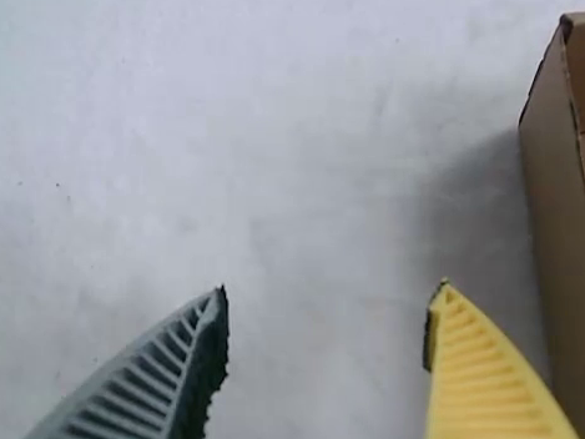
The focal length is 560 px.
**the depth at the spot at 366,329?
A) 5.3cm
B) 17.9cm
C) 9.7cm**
B

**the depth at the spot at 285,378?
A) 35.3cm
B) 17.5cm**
B

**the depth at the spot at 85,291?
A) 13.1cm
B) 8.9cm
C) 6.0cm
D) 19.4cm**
D

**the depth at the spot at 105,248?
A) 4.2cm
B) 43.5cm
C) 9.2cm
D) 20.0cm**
D

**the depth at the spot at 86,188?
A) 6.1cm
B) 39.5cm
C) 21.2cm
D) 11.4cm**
C

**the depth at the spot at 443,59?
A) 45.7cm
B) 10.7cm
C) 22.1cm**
C

